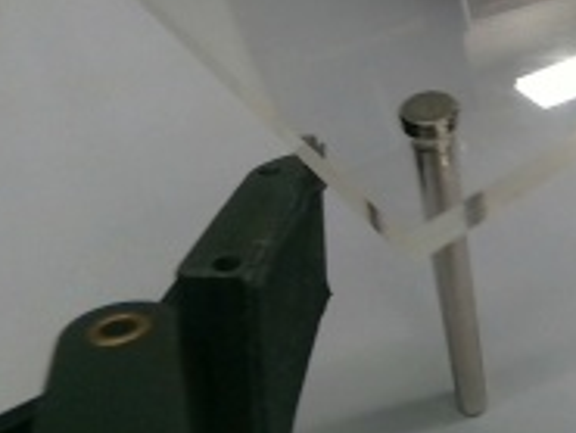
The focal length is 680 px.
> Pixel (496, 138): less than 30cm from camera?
yes
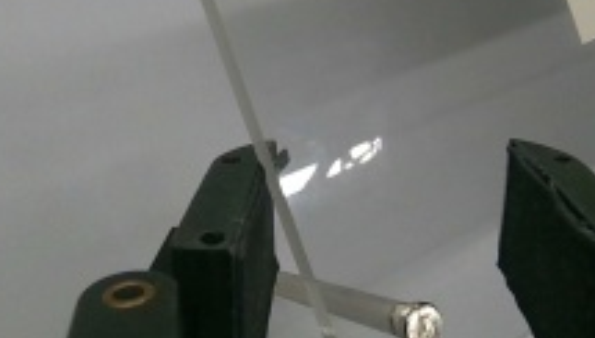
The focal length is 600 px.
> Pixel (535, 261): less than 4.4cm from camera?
no
